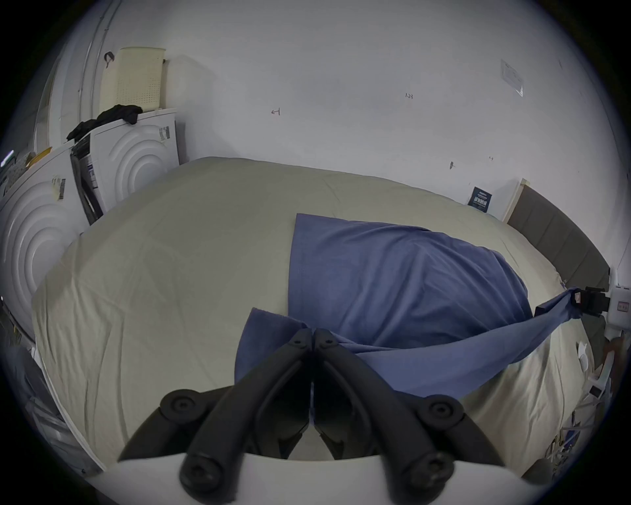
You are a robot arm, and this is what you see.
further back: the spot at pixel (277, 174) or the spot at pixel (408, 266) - The spot at pixel (277, 174).
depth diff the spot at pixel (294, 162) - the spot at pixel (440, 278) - 62 cm.
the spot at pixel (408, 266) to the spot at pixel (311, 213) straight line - 25 cm.
